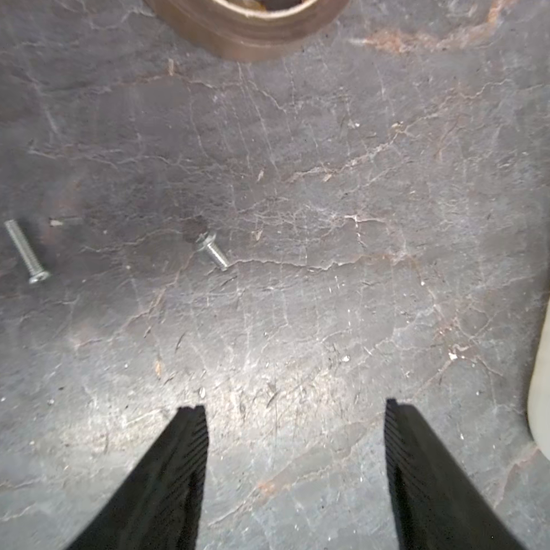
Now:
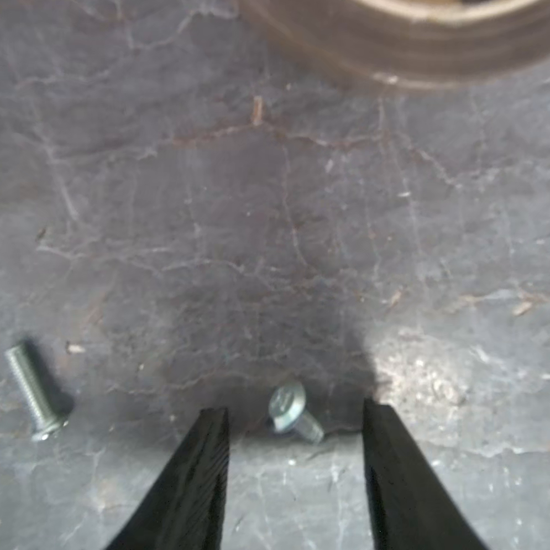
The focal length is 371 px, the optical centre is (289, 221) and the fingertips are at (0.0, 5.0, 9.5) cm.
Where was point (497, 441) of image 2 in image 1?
[328, 259]
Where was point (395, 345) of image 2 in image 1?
[264, 204]
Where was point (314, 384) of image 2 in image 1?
[220, 233]
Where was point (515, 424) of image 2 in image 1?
[335, 247]
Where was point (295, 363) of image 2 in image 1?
[207, 220]
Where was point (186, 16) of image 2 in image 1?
[125, 13]
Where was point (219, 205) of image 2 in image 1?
[152, 122]
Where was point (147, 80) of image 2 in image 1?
[103, 47]
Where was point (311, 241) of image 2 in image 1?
[209, 142]
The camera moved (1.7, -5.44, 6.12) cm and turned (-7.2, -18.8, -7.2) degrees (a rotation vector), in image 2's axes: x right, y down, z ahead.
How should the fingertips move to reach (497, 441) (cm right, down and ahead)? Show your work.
Same point in image 1: (328, 259)
Lens distortion: small
Without the rotation = (328, 259) rotated by (7.2, 18.8, 7.2) degrees = (457, 226)
Disparity in y = 226 - 441 = -215 px
Pixels from centre = 226 - 221 = 5 px
Depth = (focal length * move down - pixels from centre * move ahead) / disparity = (371 * (-5.44) - 5 * 6.12) / (-215) = (-2018.24 - 30.6) / (-215) = -2048.84 / (-215) = 9.5 cm
Right of the camera: about 5.4 cm
Down from the camera: about 5.3 cm
From the fingertips = (right, down, depth) - fingertips = (5.4, 5.3, 9.5) - (0.0, 5.0, 9.5) = (5.4, 0.3, 0.0) cm
Would the fingertips close on that exact spot? no
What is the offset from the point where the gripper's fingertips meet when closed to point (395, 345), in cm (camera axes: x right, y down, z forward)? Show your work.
Same point in image 1: (264, 204)
Lens distortion: small
Without the rotation = (264, 204) rotated by (7.2, 18.8, 7.2) degrees = (394, 160)
Disparity in y = 160 - 345 = -185 px
Pixels from centre = 160 - 221 = -61 px
Depth = (focal length * move down - pixels from centre * move ahead) / disparity = (371 * (-5.44) - (-61) * 6.12) / (-185) = (-2018.24 - (-373.32)) / (-185) = -1644.92 / (-185) = 8.9 cm
Right of the camera: about 2.6 cm
Down from the camera: about 2.8 cm
From the fingertips = (right, down, depth) - fingertips = (2.6, 2.8, 8.9) - (0.0, 5.0, 9.5) = (2.6, -2.2, -0.6) cm
Would the fingertips close on that exact spot? no
